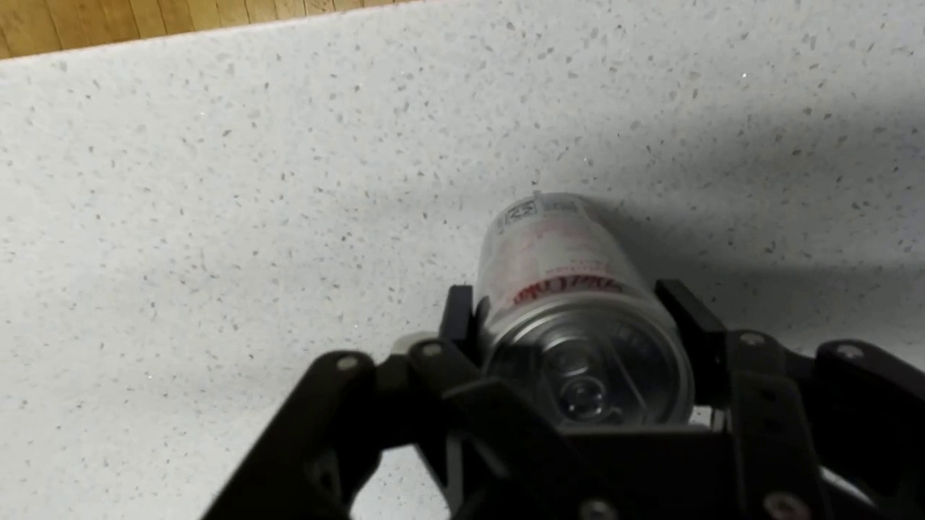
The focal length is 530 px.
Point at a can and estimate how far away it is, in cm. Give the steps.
Position in the image: (579, 341)
Edges: (476, 313), (661, 305)
Size in the image = sqrt((661 - 476)^2 + (313 - 305)^2) = 185 px
Real size: about 4.9 cm
Depth = focal length * real size / size in the image = 530 * 4.9 / 185 = 14.0 cm
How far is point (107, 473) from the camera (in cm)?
29.5
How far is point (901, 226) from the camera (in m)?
0.212
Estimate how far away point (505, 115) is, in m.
0.212
